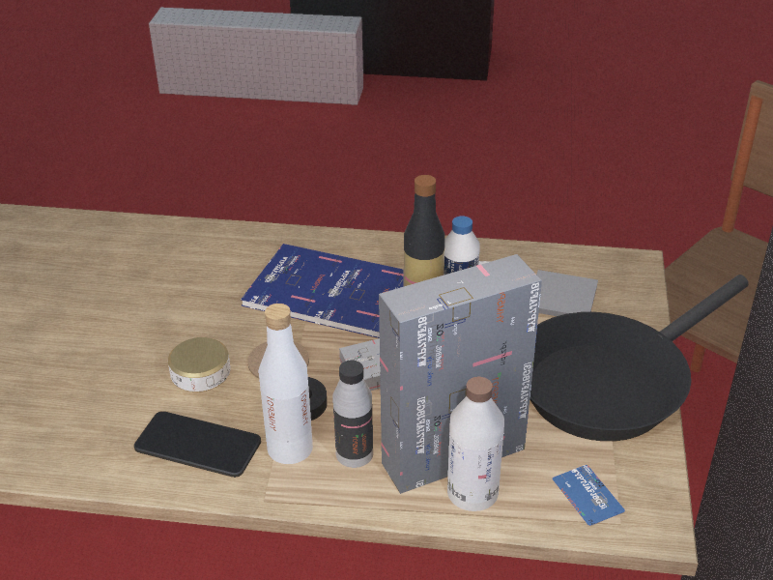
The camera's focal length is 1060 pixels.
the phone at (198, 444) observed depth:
1.40 meters
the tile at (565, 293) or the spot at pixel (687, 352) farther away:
the spot at pixel (687, 352)
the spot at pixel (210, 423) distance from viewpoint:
1.43 meters
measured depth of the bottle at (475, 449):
1.25 meters
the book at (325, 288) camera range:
1.65 meters
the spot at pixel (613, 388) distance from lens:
1.48 meters
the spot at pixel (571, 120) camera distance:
3.97 meters
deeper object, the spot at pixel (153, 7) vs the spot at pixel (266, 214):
the spot at pixel (153, 7)
